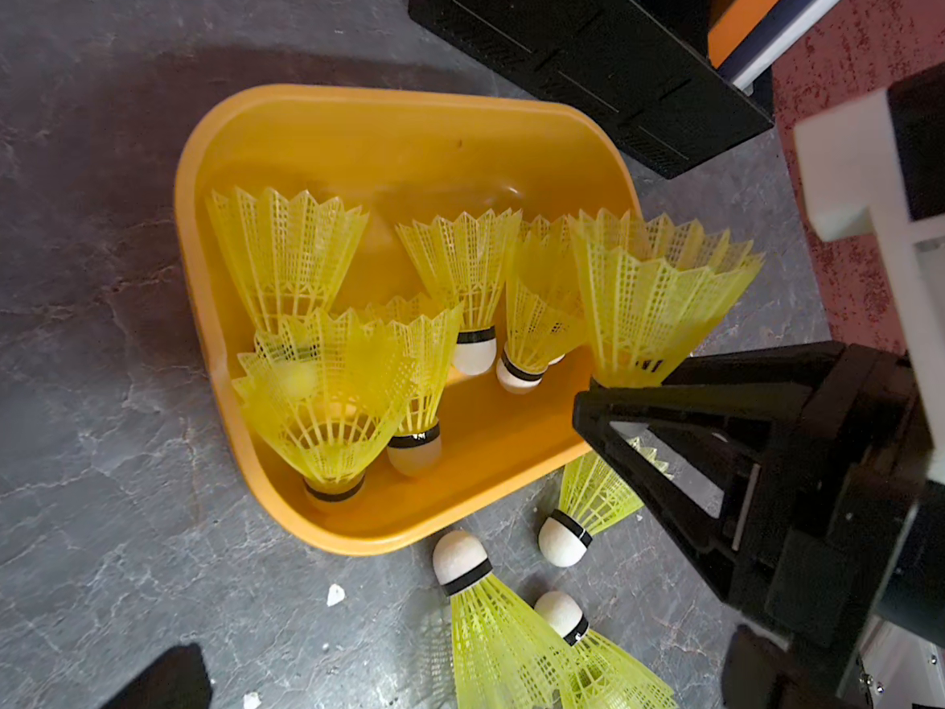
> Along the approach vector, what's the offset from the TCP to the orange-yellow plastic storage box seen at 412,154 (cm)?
About 22.5 centimetres
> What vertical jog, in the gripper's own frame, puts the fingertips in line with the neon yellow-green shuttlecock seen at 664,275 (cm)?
3.3 centimetres up
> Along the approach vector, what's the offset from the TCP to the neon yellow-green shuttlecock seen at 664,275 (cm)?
About 10.1 centimetres
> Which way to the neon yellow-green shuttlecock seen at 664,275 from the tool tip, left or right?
Right
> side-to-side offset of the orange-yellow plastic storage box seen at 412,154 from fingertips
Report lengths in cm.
2.7 centimetres left
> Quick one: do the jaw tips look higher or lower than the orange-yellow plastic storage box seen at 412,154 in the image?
Lower
